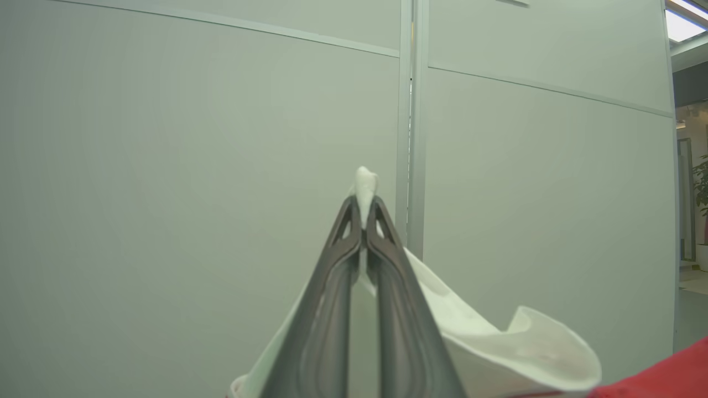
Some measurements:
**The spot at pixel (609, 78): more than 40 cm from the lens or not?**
Yes.

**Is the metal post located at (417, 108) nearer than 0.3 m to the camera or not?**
No.

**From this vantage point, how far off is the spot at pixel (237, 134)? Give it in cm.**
About 40.6 cm.

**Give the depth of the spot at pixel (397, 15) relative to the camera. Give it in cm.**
About 49.3 cm.

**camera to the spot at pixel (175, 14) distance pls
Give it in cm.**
About 36.2 cm.

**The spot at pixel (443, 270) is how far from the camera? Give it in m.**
About 0.545 m.

